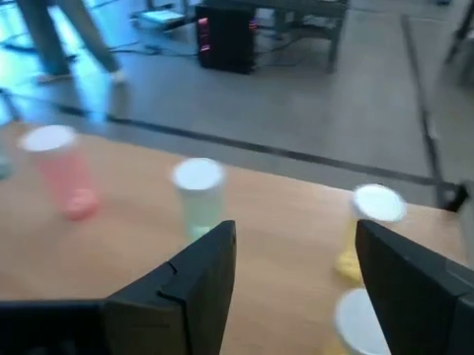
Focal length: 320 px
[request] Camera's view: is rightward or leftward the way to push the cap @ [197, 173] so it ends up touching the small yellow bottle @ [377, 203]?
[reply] rightward
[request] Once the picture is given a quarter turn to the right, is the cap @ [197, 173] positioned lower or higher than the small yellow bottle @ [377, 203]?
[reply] higher
